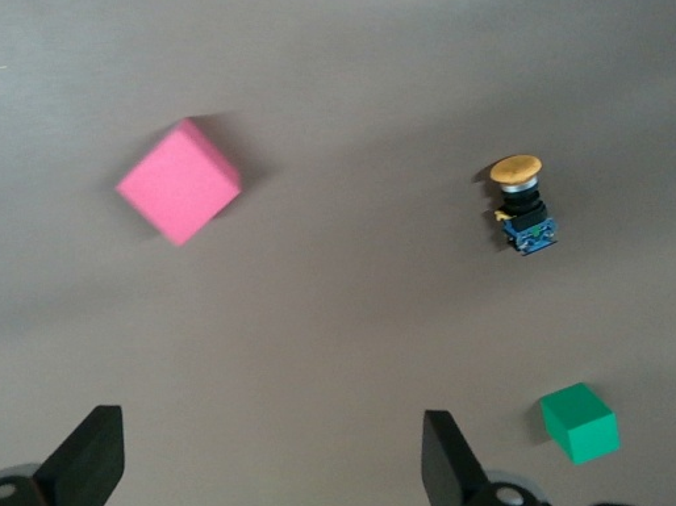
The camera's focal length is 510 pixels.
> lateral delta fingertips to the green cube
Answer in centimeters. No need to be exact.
Approximately 28 centimeters right.
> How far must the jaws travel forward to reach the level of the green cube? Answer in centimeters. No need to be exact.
32 centimeters ahead.
